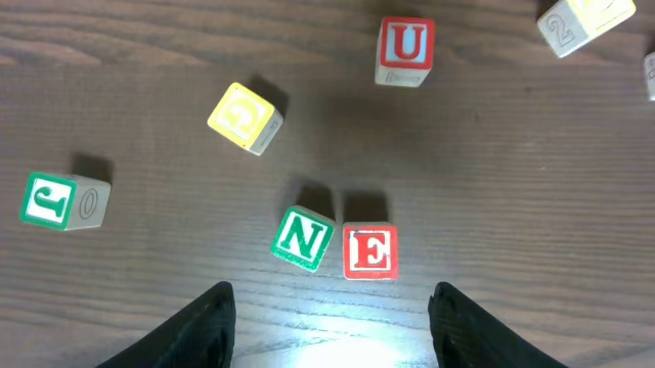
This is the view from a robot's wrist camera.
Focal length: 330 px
dist the yellow-faced cube located at [247, 119] to the yellow block located at [601, 18]: 20.8 centimeters
width across the green cube located at [305, 231]: 2.9 centimeters
the yellow block located at [601, 18] z-depth: 18.5 centimeters
depth reading for the yellow-faced cube located at [247, 119]: 19.2 centimeters
Euclidean distance the green cube located at [305, 231] to the pale-sided cube located at [405, 37]: 12.5 centimeters
